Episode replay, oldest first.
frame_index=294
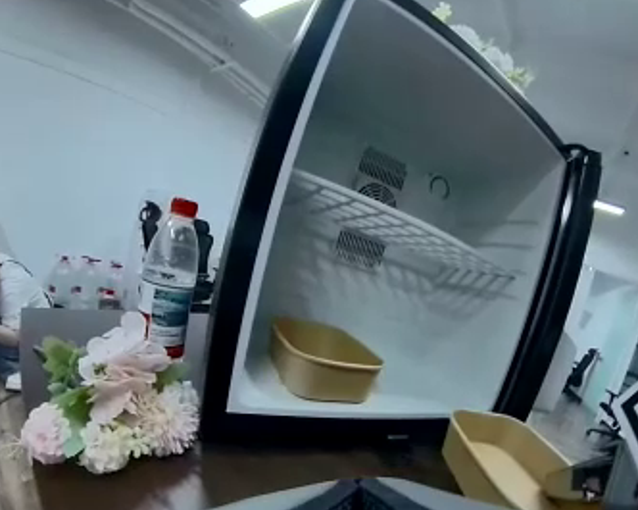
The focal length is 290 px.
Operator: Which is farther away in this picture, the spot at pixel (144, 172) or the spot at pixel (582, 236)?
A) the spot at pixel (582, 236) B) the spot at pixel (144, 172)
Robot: B
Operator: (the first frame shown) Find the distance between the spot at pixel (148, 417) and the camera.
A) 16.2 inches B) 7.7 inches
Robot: B
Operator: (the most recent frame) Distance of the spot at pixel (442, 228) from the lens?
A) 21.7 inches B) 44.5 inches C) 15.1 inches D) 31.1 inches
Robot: A
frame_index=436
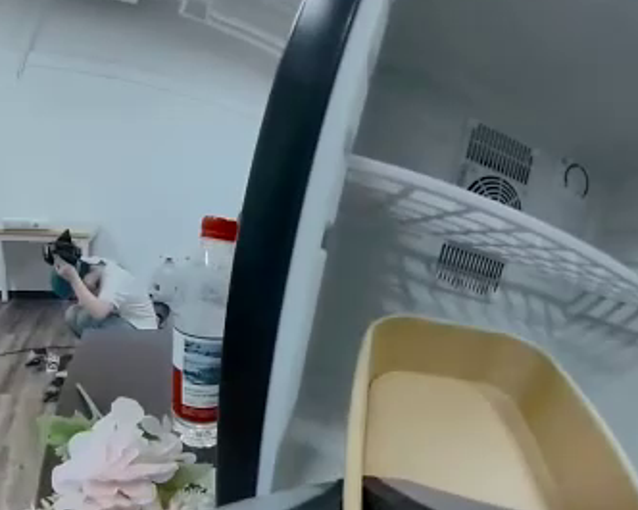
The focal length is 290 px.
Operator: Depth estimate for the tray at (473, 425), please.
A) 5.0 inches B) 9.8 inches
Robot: A
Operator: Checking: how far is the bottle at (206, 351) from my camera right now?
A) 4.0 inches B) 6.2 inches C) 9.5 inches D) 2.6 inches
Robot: C
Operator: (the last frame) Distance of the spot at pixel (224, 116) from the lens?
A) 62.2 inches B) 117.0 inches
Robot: B
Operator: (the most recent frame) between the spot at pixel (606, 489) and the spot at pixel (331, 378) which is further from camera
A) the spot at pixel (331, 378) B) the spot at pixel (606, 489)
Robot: A
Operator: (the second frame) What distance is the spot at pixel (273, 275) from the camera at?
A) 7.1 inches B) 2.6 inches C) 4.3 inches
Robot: C
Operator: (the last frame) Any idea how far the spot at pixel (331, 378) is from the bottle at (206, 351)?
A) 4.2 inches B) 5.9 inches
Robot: B
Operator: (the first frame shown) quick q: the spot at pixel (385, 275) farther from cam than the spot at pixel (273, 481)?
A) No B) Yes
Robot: B
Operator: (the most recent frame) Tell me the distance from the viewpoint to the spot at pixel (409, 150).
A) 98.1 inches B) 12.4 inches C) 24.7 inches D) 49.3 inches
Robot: B
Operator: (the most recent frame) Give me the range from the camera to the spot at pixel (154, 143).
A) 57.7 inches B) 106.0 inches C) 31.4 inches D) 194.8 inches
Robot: B
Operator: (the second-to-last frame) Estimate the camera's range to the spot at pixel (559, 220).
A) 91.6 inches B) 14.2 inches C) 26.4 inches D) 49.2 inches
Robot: B
